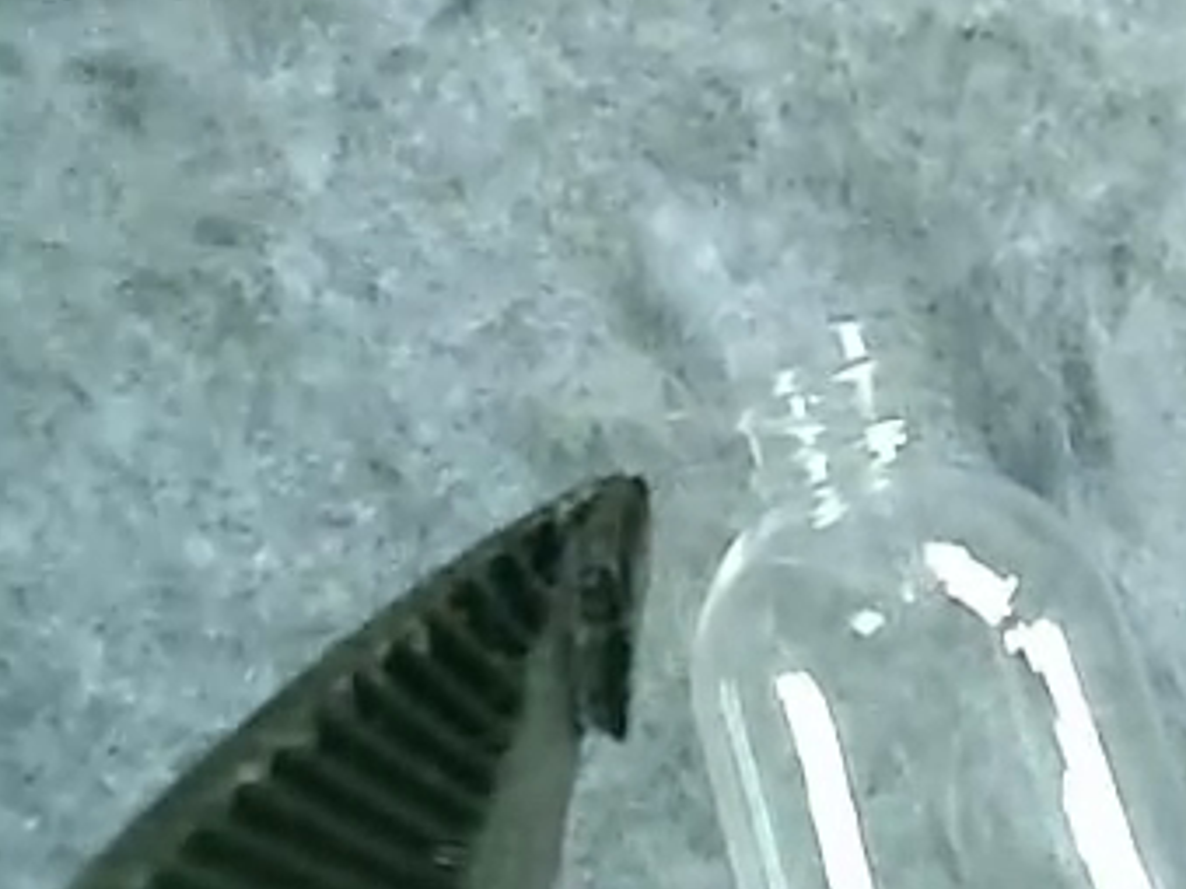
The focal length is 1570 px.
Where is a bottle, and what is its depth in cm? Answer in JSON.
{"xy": [963, 845], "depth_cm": 16.5}
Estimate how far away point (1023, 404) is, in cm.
18.4
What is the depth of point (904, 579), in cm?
17.3
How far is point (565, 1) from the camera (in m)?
0.19
